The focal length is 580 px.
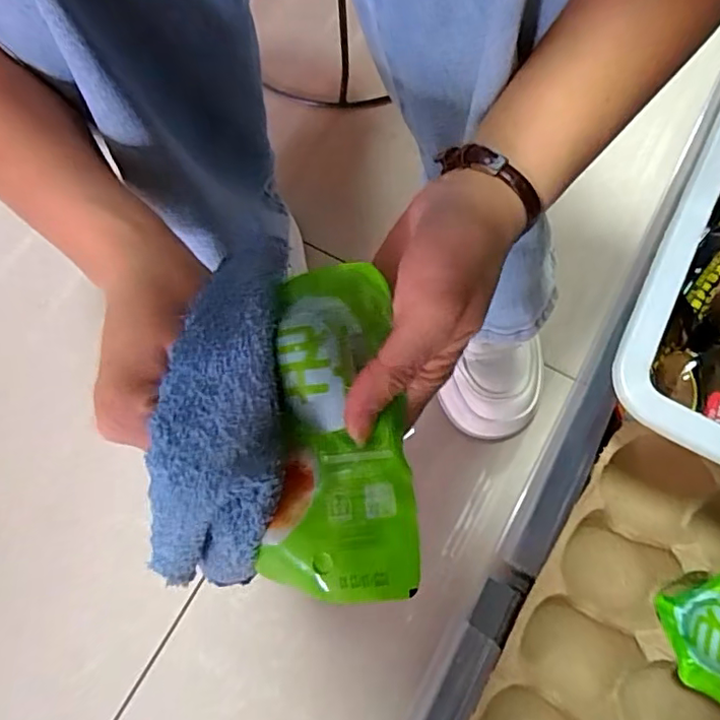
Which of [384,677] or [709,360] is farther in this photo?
[384,677]

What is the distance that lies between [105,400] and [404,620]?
40.1 cm

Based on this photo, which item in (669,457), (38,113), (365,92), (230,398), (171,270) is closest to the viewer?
(230,398)

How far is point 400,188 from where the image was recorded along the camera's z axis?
696 millimetres

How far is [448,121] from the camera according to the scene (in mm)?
359

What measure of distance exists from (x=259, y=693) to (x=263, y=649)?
1.35 inches

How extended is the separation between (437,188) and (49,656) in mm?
563

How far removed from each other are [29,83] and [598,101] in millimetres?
272

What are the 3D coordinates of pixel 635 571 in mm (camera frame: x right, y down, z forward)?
(179, 136, 376)

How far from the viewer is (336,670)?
0.535 meters

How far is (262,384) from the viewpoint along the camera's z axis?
234 mm

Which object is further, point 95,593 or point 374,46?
point 95,593

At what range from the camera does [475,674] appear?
15.05 inches

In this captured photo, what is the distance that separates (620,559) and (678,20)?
1.036ft

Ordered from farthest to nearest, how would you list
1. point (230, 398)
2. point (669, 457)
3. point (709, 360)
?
1. point (669, 457)
2. point (709, 360)
3. point (230, 398)

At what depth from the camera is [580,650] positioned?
0.376 m

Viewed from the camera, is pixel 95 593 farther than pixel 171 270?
Yes

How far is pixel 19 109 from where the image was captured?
0.282 m

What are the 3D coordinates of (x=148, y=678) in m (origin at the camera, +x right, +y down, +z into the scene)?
(-0.185, 0.280, 0.541)

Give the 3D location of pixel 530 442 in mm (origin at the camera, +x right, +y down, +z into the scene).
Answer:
(169, 80, 573)

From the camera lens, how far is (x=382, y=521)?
0.756 feet

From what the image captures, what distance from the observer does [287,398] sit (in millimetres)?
241

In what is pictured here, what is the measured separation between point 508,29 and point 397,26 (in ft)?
0.289
